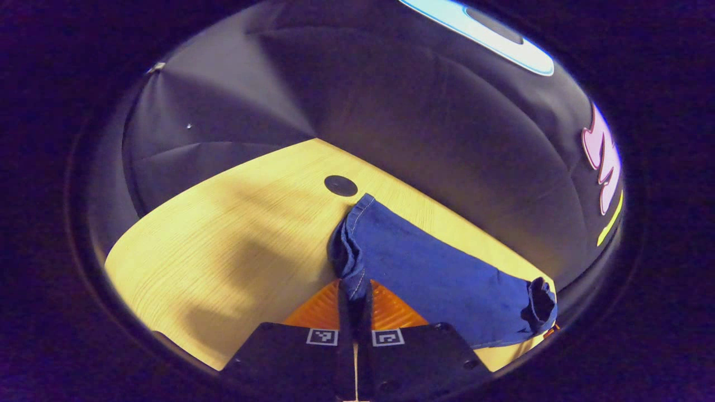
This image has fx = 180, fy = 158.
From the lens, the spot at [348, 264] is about 15.8 cm away.
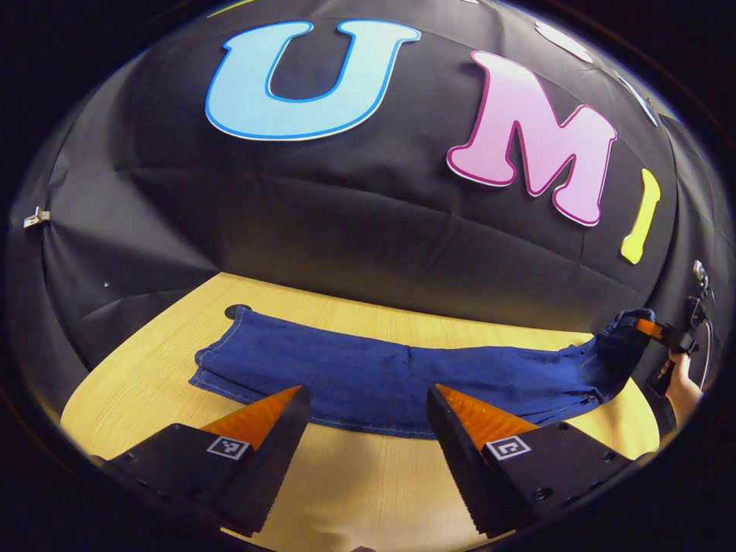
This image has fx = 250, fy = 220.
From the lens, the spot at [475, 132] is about 27.2 cm away.
